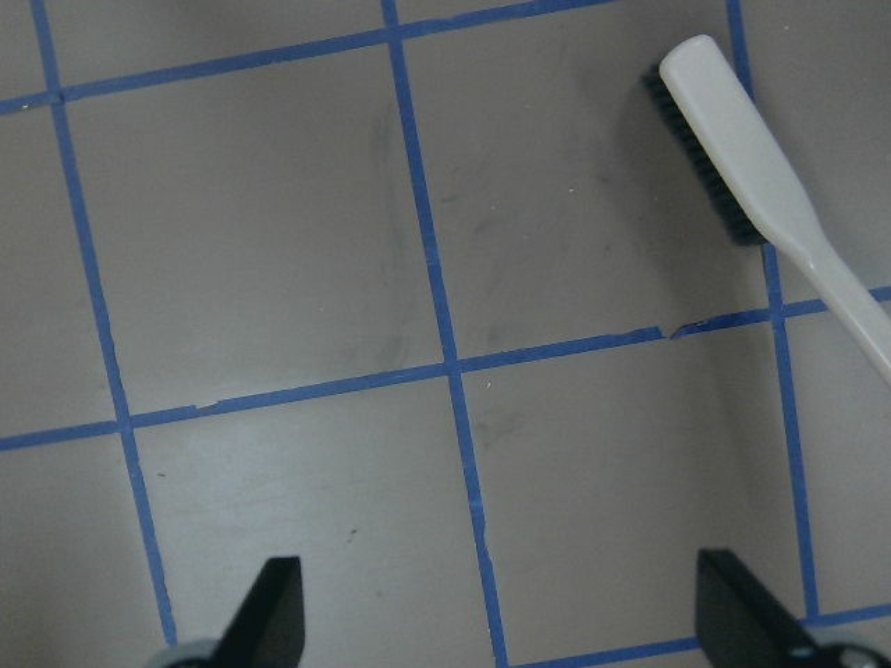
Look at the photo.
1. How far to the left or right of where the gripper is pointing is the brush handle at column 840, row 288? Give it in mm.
228 mm right
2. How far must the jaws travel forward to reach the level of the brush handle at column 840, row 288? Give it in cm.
about 24.1 cm
